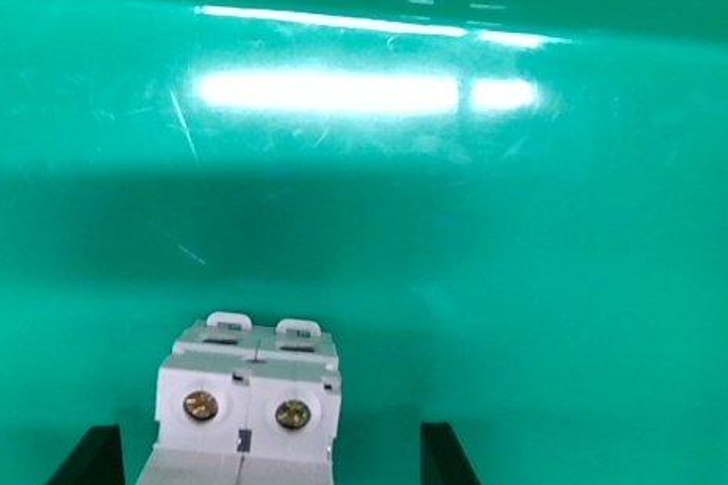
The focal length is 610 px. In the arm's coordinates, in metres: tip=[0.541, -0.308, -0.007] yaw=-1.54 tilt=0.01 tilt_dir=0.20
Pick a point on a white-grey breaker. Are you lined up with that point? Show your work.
White-grey breaker: at (241, 463)
Going straight down, the gripper lands at: (270, 443)
Error right in the image ~ -0.002 m
Error up in the image ~ 0.018 m, ignoring height (the point only appears below the landing spot because of the viewpoint)
Image right, in the arm's axes = (cos(yaw), sin(yaw)) = (cos(-1.54), sin(-1.54)) = (0.031, -1.000)
Image up, in the arm's axes = (-sin(yaw), cos(yaw)) = (1.000, 0.031)
Move = error right * image right + error up * image up = -0.002 * (0.031, -1.000) + 0.018 * (1.000, 0.031) = (0.018, 0.003) m
Target = tip + move = (0.541, -0.308) + (0.018, 0.003) = (0.559, -0.305) m
Length of the move = sqrt(0.018**2 + 0.003**2) = 0.018 m
Lined up (within 0.02 m)? 0.018 < 0.02, so yes
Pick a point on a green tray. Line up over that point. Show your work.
Green tray: at (307, 158)
Going straight down, the gripper lands at: (270, 443)
Error right in the image ~ 0.011 m
Error up in the image ~ 0.077 m
Image right, in the arm's axes = (cos(yaw), sin(yaw)) = (cos(-1.54), sin(-1.54)) = (0.031, -1.000)
Image up, in the arm's axes = (-sin(yaw), cos(yaw)) = (1.000, 0.031)
Move = error right * image right + error up * image up = 0.011 * (0.031, -1.000) + 0.077 * (1.000, 0.031) = (0.077, -0.009) m
Target = tip + move = (0.541, -0.308) + (0.077, -0.009) = (0.618, -0.317) m
Length of the move = sqrt(0.077**2 + (-0.009)**2) = 0.078 m
Lined up to begin with (within 0.02 m)? 0.078 >= 0.02, so no
